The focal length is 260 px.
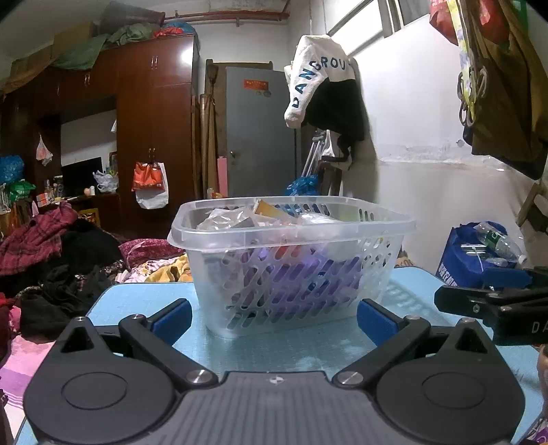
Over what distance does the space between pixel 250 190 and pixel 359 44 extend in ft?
6.142

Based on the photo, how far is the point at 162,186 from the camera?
216.3 centimetres

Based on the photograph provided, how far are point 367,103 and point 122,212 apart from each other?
2.297 metres

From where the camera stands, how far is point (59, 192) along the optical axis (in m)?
2.132

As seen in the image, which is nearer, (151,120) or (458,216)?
(458,216)

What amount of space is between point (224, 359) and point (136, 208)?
7.888 feet

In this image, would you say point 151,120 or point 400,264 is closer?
point 400,264

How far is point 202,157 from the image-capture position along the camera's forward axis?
2480mm

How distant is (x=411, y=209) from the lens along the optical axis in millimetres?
1005

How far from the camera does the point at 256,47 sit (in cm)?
241.5

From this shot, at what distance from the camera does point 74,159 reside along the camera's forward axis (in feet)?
7.577

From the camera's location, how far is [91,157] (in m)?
2.365

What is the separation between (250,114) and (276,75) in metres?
0.572

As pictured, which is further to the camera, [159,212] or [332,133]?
[159,212]

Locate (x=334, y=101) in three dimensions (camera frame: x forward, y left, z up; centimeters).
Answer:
(121.3, -33.1, 77.5)

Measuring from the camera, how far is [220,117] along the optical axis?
98.86 inches

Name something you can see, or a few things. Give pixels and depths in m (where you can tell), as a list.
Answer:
- grey door (257, 137): 2.563 m
- light blue table (113, 301): 0.324 m
- clear plastic basket (390, 224)

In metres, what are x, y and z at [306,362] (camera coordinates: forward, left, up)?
(0.236, -0.032, -0.119)
